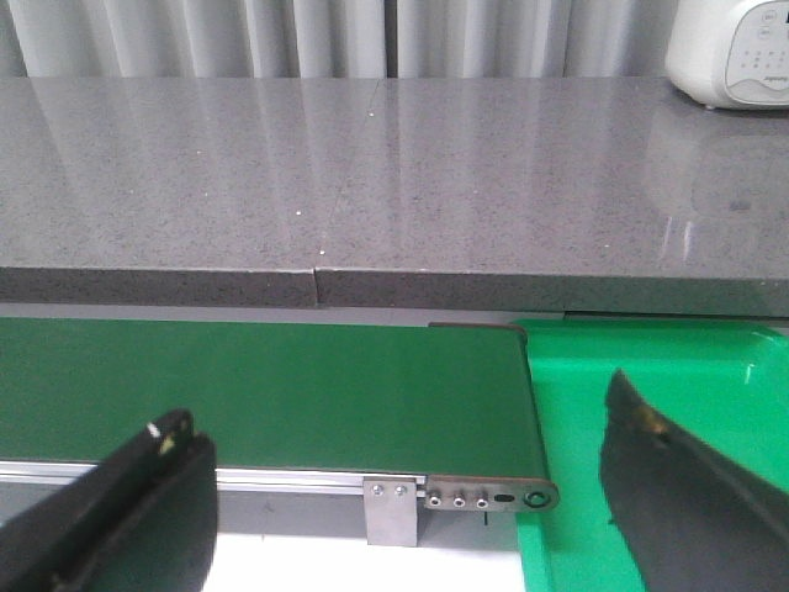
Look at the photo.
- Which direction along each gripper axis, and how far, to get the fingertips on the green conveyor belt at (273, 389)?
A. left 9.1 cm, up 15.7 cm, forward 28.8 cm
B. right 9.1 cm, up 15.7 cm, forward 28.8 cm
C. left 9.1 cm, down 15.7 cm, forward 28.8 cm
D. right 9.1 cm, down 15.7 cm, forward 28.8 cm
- C
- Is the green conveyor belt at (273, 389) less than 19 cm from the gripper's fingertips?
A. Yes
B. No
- B
